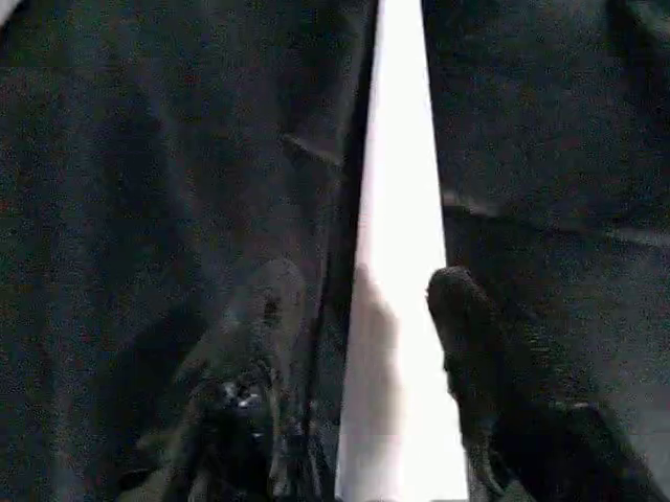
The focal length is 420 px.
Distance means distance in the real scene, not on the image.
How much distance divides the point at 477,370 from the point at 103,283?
138mm

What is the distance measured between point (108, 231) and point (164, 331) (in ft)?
0.162

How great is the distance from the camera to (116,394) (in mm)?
138

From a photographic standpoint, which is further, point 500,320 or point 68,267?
point 68,267

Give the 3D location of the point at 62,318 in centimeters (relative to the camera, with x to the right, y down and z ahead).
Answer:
(-9.7, 2.4, 14.7)

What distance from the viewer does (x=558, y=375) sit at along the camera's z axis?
6.8 cm

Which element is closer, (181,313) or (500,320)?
(500,320)

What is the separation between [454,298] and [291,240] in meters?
0.093

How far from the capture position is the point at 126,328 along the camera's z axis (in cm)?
14.8

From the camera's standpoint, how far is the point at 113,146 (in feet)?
0.608

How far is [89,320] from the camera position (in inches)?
5.83

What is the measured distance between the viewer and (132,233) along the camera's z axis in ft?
0.545

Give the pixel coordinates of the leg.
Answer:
(403,200)

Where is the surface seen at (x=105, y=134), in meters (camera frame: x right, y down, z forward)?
(-0.104, -0.054, 0.188)

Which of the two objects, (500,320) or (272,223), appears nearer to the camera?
(500,320)

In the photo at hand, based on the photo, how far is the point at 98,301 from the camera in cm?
15.2

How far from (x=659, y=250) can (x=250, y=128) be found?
207 mm

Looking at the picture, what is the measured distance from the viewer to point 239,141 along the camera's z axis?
0.642 ft
